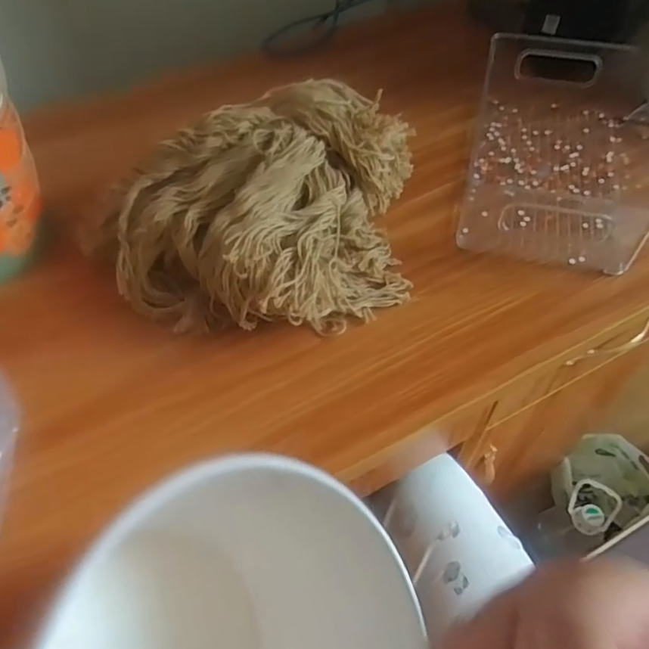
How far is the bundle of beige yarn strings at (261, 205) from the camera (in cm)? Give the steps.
Edges: (117, 194), (400, 194)
Actual size: about 23.5 cm
Size in the image = 400 - 117 = 283 px
Focal length: about 540 px
Depth = focal length * actual size / size in the image = 540 * 23.5 / 283 = 44.8 cm
